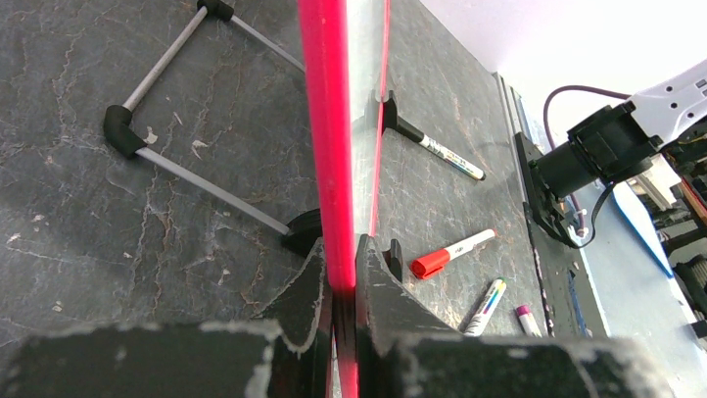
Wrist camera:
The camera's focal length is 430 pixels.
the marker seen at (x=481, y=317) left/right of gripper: right
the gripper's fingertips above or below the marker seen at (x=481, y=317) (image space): above
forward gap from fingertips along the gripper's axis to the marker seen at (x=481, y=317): 4.1cm
